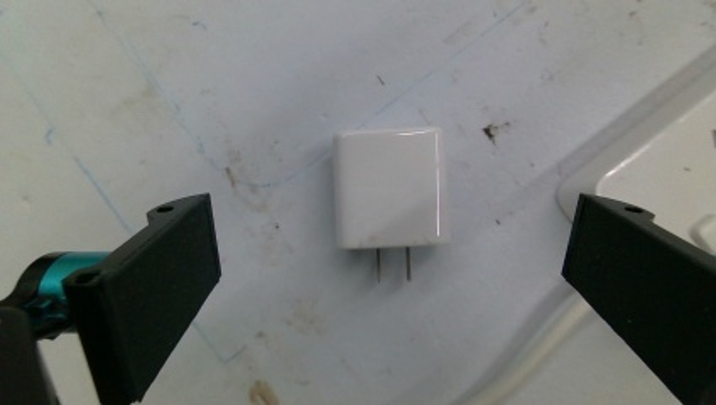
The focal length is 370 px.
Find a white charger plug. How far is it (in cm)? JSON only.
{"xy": [389, 186], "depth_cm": 15.1}
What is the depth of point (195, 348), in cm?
17.4
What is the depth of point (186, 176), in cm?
17.9
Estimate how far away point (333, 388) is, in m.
0.17
